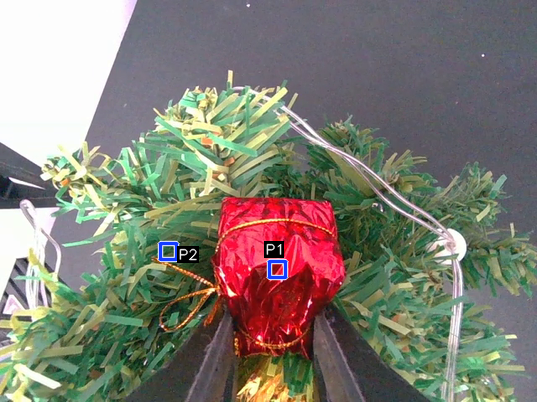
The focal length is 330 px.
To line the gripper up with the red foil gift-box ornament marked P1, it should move 0 mm to the right and 21 mm up.
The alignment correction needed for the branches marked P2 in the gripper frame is 37 mm to the left and 7 mm up.
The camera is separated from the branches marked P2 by 113 mm.
